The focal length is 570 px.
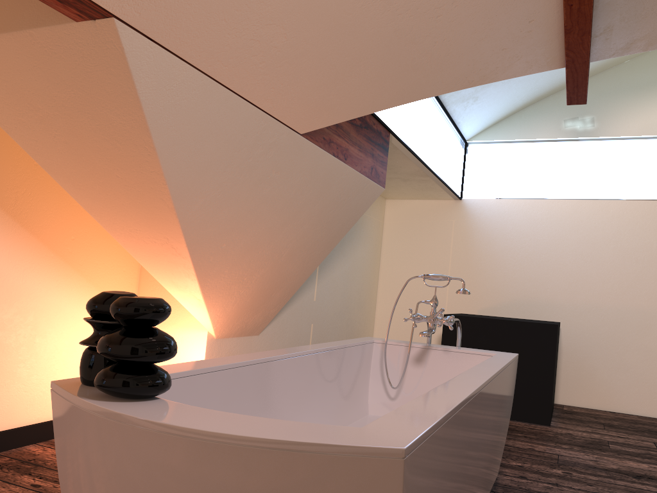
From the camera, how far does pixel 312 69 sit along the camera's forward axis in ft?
6.71

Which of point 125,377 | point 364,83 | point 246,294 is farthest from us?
point 246,294

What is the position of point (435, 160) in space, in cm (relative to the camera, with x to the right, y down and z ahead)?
(91, -93, 486)

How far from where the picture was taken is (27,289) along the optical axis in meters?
2.81

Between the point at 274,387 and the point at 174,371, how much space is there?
1.83 ft

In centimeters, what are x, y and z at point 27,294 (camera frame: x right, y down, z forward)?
(-149, 12, 281)

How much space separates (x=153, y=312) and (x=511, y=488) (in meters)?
2.33

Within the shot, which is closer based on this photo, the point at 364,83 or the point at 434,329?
the point at 364,83

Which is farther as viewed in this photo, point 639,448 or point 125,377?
point 639,448

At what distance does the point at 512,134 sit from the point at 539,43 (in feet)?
10.9

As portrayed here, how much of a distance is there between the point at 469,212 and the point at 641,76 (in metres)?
1.96

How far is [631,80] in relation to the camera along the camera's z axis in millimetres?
5299

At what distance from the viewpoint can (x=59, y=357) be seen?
302cm

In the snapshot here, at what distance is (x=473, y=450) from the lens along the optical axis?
5.46 ft

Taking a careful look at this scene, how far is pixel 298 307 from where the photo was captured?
434 centimetres

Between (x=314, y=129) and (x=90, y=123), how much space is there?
0.94m

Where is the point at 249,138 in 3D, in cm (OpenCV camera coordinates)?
(-31, -51, 222)

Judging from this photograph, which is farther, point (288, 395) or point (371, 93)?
point (371, 93)

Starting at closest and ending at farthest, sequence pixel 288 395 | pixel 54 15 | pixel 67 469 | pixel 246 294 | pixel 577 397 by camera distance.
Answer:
1. pixel 67 469
2. pixel 54 15
3. pixel 288 395
4. pixel 246 294
5. pixel 577 397

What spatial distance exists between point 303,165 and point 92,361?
1634 millimetres

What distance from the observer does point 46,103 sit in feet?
6.07

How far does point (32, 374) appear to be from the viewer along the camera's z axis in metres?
2.88

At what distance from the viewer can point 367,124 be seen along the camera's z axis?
3214mm
